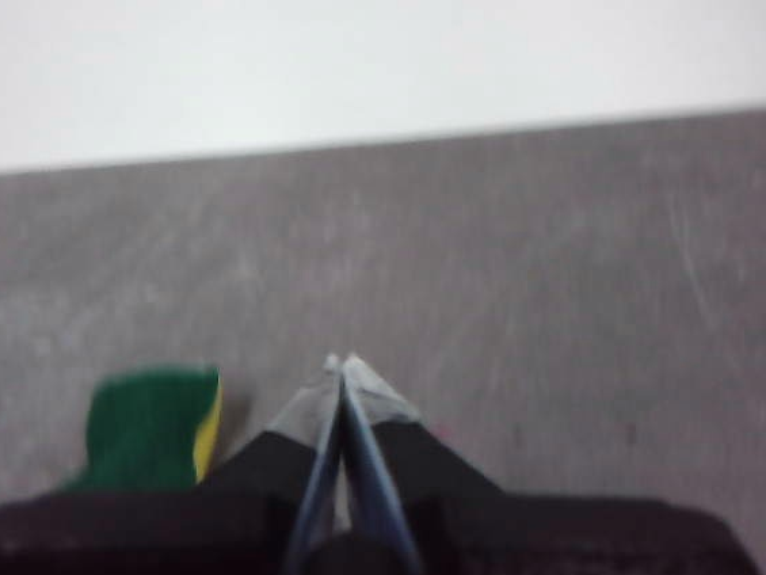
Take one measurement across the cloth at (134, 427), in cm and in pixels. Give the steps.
Actual size: about 6.6 cm
Edge pixels: (86, 427), (220, 427)
Size in pixels = 220 - 86 = 134 px
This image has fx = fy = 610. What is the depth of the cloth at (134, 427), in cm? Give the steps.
Depth = focal length * actual size / size in pixels = 610 * 6.6 / 134 = 30.0 cm
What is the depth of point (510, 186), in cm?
57.7
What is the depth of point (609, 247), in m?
0.45
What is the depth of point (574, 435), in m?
0.30
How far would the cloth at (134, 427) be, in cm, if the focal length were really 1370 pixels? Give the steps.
Depth = focal length * actual size / size in pixels = 1370 * 6.6 / 134 = 67.5 cm
